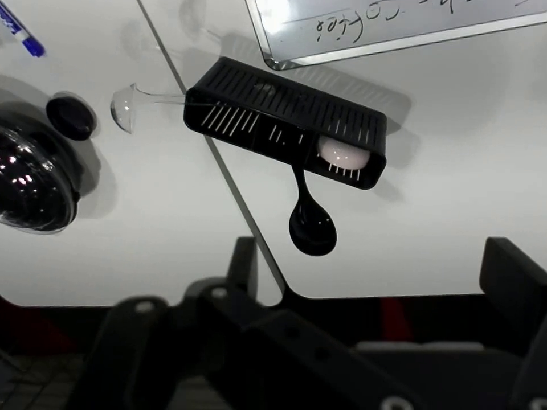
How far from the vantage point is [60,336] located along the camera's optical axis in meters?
2.975

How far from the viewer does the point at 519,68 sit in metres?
0.499

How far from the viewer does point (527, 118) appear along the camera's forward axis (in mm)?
537

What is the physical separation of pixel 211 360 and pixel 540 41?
0.536 m

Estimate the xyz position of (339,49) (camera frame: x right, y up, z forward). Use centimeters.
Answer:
(8.5, 20.2, 53.9)

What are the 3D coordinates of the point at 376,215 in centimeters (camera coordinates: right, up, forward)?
(17.7, -1.8, 71.1)

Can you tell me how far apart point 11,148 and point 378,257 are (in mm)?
641

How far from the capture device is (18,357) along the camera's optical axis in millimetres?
3074

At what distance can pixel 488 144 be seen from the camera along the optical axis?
57.6 centimetres

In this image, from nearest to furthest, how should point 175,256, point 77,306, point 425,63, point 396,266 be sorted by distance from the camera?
point 425,63 → point 396,266 → point 175,256 → point 77,306

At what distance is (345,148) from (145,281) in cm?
66.2

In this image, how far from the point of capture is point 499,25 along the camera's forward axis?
0.473 m

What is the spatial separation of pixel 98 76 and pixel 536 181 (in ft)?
2.212

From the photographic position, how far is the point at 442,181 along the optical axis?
634mm

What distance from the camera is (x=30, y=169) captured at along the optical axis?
27.11 inches

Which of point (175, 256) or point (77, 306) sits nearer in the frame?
point (175, 256)

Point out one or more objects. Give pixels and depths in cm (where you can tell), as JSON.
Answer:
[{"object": "holder", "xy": [286, 108], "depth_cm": 52.5}, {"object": "clear spoon", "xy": [124, 108]}]

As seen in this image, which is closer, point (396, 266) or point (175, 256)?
point (396, 266)
